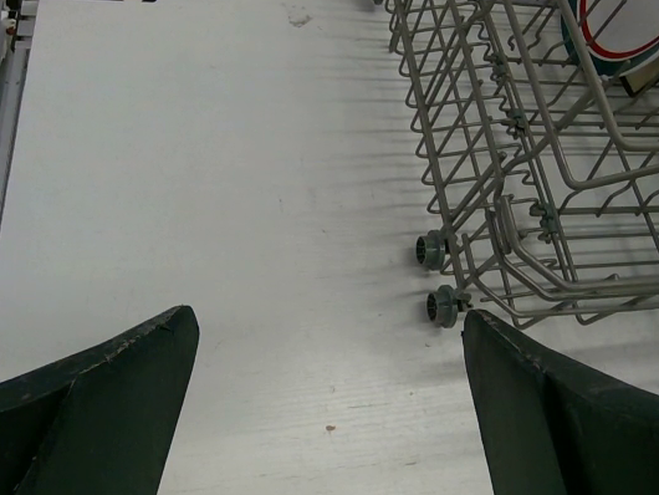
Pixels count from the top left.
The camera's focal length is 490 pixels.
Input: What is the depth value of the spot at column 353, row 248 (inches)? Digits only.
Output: 17.2
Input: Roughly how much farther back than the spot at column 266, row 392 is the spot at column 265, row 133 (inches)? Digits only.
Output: 4.2
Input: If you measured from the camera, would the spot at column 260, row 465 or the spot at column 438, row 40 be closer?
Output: spot at column 260, row 465
